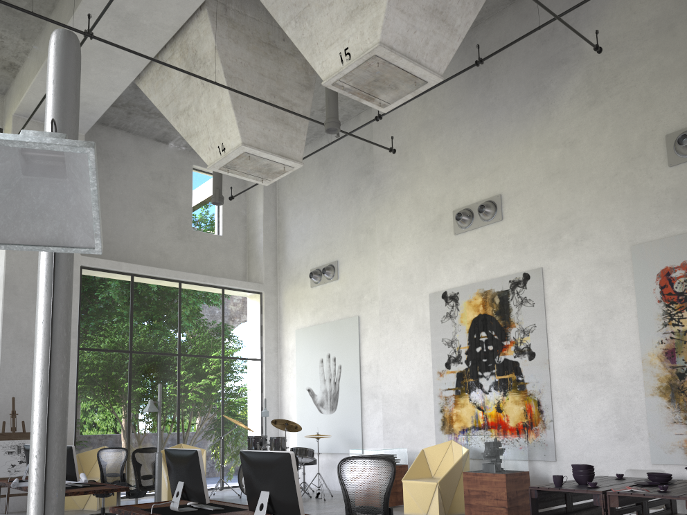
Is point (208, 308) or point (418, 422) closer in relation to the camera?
point (418, 422)

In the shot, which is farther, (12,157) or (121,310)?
(121,310)

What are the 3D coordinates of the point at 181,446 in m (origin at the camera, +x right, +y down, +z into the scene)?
(-3.44, 3.99, 12.46)

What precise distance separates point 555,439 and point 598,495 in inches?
146

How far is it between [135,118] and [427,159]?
6984 millimetres

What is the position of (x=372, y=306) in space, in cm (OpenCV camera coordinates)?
(64, 107, 1317)

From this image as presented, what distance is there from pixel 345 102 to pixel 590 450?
9049 millimetres

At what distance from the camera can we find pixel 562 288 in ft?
30.7

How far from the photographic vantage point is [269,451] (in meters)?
4.33

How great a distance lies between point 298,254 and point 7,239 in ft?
21.3

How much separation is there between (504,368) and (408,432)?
2.46 m

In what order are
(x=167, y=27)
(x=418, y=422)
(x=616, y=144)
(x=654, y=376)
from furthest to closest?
(x=418, y=422)
(x=167, y=27)
(x=616, y=144)
(x=654, y=376)

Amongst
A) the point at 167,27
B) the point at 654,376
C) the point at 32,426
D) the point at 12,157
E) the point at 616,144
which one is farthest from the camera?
the point at 12,157

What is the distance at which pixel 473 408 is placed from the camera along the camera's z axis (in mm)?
10172

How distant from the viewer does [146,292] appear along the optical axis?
3322 centimetres

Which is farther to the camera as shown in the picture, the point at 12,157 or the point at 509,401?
the point at 12,157

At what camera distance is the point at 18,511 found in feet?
35.7

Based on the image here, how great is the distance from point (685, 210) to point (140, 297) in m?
29.3

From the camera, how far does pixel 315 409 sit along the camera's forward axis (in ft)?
46.1

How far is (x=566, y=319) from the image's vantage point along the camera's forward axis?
922 centimetres

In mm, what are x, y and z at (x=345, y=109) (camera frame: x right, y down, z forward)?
(39, -3329, 14393)

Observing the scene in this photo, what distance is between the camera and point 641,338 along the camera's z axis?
8.30m

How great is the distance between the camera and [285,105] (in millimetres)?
10557
